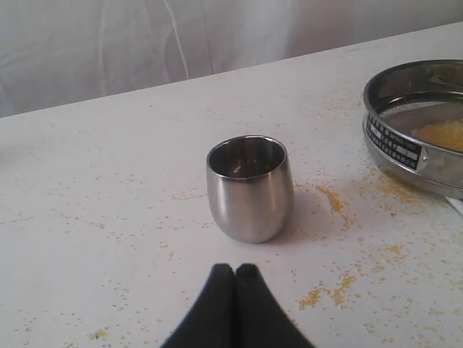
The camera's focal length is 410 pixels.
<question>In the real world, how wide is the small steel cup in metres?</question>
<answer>0.068 m</answer>
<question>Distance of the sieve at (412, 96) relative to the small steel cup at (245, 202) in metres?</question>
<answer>0.290 m</answer>
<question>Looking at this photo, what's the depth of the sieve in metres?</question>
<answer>0.488 m</answer>
